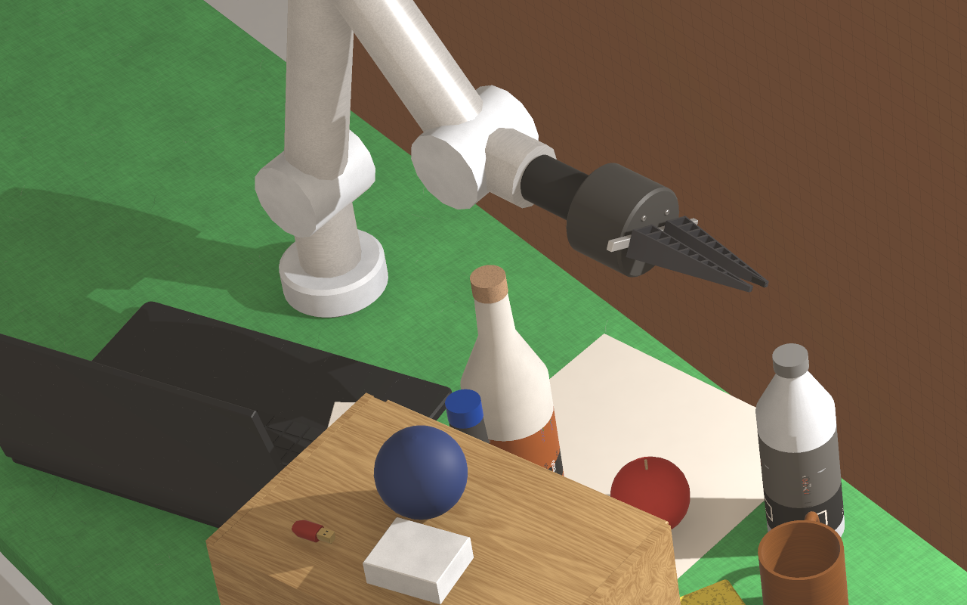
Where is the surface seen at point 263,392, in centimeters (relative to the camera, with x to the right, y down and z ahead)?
(-20.6, 8.4, 335.0)

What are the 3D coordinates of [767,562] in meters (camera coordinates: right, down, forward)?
(0.240, 0.219, 3.025)

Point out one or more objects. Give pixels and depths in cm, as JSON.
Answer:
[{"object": "bottle", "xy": [798, 445], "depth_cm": 303.2}, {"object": "plug", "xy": [313, 532], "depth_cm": 276.9}]

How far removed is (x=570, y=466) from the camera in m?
3.236

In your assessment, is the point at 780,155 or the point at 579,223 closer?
the point at 579,223

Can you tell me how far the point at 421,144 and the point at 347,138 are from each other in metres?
0.180

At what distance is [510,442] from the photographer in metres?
3.049

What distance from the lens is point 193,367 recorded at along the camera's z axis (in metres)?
3.391

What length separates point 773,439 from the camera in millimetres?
3038

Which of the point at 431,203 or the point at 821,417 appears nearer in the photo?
the point at 821,417

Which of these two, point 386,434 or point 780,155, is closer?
point 386,434

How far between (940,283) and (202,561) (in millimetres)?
849

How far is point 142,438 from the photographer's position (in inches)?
124.07

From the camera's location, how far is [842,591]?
3.003 meters

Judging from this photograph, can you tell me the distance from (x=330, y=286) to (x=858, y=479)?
0.789 metres

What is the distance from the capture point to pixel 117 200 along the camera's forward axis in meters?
3.625

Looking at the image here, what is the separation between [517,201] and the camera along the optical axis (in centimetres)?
315.8

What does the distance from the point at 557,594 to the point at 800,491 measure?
43.0 centimetres
